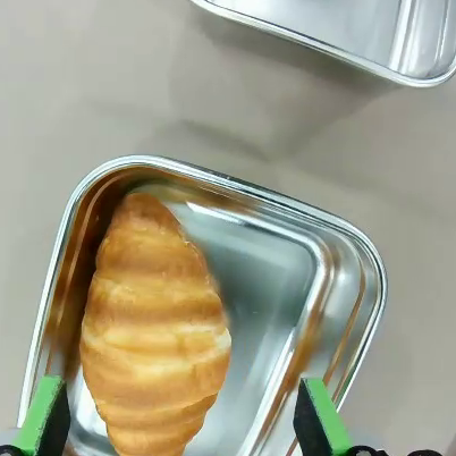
Operator: How broad is the bread? Use cm. Round it.
Robot: 7 cm.
Operator: From the camera, how far is the steel container? Use cm. Round it.
Robot: 16 cm.
Operator: Camera distance of the bread? Use cm. Round it.
Robot: 17 cm.
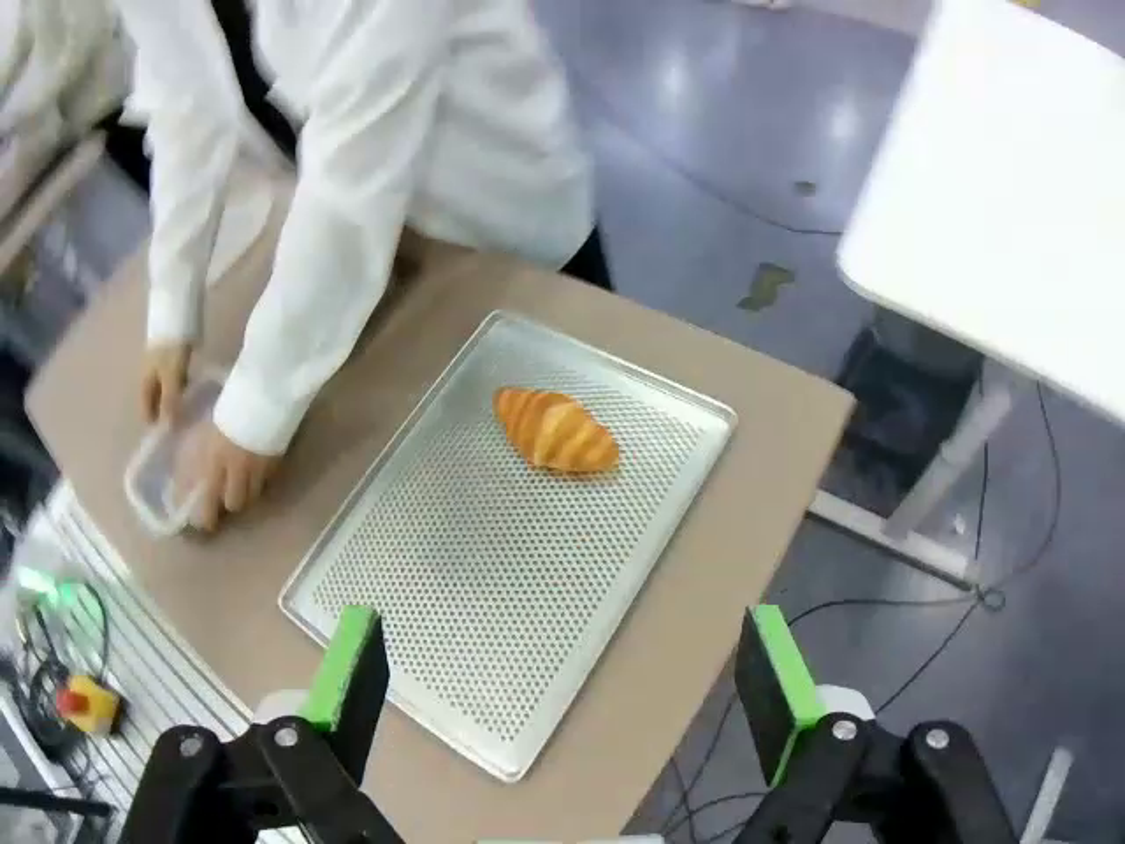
Operator: How broad is the golden croissant? Use cm. Round it.
Robot: 7 cm.
Operator: From the camera, how far is the perforated metal tray? Use cm. Round it.
Robot: 58 cm.
Operator: Camera distance of the golden croissant? Use cm. Round it.
Robot: 60 cm.
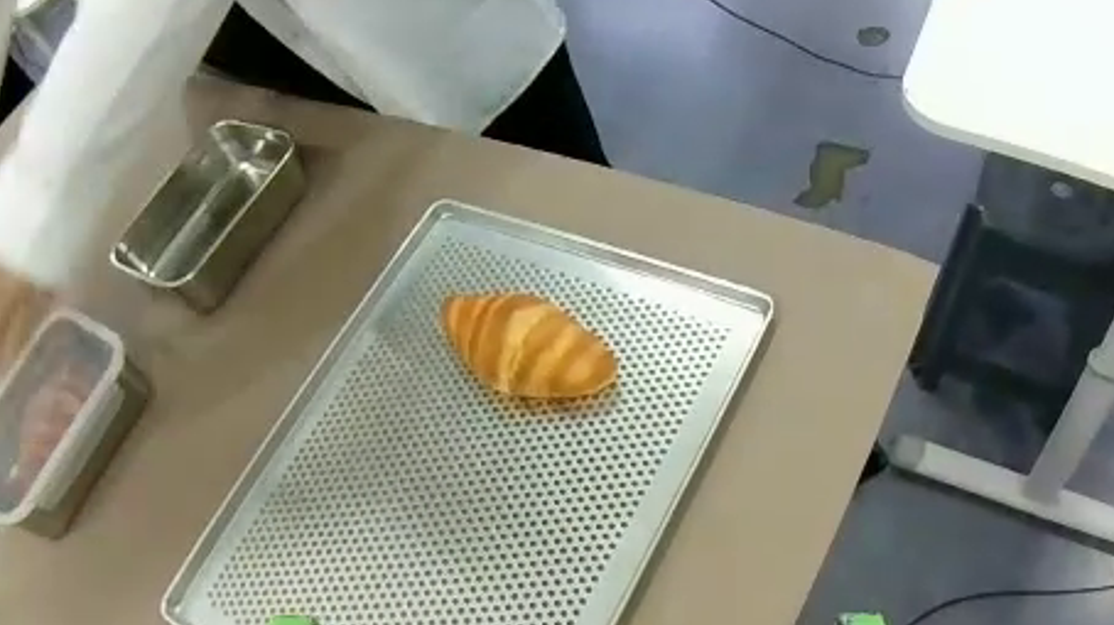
Operator: From the camera, how far is the golden croissant? Use cm. Round it.
Robot: 60 cm.
Operator: Camera distance of the perforated metal tray? Use cm. Round it.
Robot: 58 cm.
